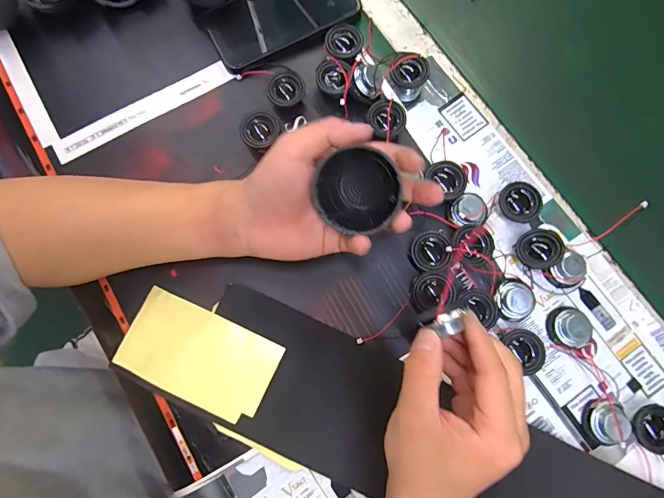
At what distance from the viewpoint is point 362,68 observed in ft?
1.164

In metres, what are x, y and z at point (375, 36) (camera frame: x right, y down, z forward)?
(0.044, -0.217, 0.398)

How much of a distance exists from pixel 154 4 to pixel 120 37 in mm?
49

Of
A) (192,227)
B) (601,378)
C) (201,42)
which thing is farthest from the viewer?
(201,42)

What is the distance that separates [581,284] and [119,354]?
400mm

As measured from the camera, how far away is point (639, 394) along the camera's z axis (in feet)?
1.086

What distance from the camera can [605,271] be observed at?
1.133 feet

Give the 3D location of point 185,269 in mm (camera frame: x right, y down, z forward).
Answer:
(-132, 18, 352)

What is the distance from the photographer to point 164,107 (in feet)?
1.248

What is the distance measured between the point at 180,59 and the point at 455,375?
1.389 feet

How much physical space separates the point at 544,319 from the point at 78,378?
0.427 metres

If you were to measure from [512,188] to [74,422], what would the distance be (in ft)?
1.383

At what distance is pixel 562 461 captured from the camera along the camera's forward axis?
0.986ft

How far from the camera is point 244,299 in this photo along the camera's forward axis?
339 mm

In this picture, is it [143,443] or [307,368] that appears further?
[143,443]

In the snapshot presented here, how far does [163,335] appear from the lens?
0.333m

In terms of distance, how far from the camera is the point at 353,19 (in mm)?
391

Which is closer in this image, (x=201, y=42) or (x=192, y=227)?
(x=192, y=227)

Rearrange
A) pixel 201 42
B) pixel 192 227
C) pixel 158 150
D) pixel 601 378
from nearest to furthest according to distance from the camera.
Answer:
1. pixel 192 227
2. pixel 601 378
3. pixel 158 150
4. pixel 201 42

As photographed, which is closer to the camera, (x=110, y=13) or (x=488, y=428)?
(x=488, y=428)

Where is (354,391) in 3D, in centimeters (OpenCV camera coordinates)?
(1.9, 12.2, 33.6)

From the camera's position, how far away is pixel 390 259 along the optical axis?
0.348 metres

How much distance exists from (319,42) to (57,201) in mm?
276
